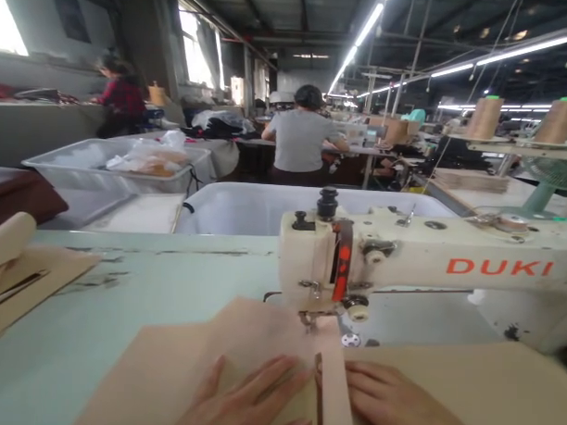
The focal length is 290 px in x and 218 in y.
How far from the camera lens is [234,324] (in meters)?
0.379

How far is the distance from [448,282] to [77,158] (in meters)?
2.057

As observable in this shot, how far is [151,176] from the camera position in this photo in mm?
1417

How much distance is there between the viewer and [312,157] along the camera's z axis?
1816 millimetres

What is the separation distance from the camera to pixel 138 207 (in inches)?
35.09

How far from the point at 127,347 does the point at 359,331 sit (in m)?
0.270

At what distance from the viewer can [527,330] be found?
0.298m

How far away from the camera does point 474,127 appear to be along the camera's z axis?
0.545 m

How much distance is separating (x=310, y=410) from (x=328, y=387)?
0.096ft

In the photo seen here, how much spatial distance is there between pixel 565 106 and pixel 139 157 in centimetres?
149.5

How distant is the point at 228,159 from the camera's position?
193.0cm

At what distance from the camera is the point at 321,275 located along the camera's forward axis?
253 millimetres

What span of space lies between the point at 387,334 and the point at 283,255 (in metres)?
0.236

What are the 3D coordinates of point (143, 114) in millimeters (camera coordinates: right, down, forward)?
(-1578, -1515, 3907)

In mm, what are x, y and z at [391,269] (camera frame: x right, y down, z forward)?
(96, 67, 240)

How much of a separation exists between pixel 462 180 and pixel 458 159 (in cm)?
24.3

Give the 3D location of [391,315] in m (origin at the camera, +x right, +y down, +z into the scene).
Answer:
(0.156, 0.199, 0.383)

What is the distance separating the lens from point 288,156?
1825mm
